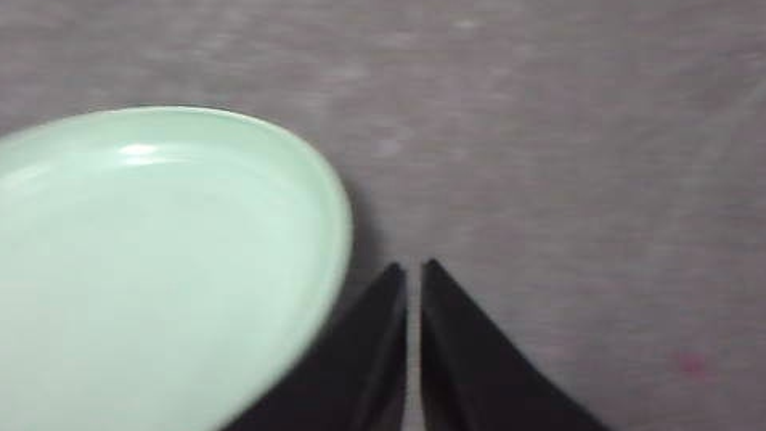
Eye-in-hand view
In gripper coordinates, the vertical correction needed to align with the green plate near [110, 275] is 0.095 m down.
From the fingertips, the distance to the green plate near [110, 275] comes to 0.210 m.
